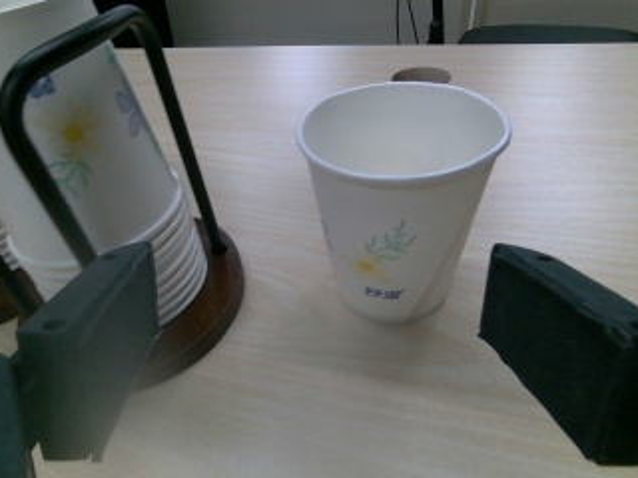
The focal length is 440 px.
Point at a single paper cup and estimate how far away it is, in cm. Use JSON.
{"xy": [401, 200], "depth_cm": 13.5}
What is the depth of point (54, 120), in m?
0.130
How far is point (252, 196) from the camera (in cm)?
27.2
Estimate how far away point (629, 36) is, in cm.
89.8
